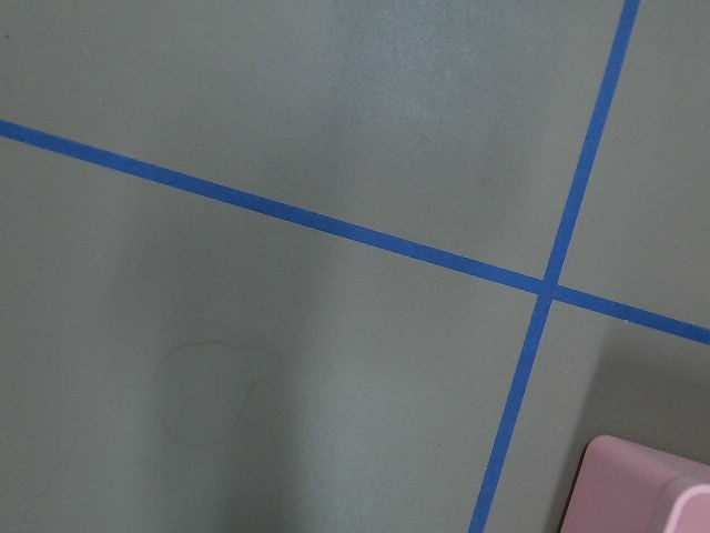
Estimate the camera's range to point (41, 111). 32.4 cm
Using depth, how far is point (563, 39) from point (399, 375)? 24.3 cm
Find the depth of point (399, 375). 33.2 cm
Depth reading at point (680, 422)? 33.7 cm
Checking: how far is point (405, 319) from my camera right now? 33.2 cm
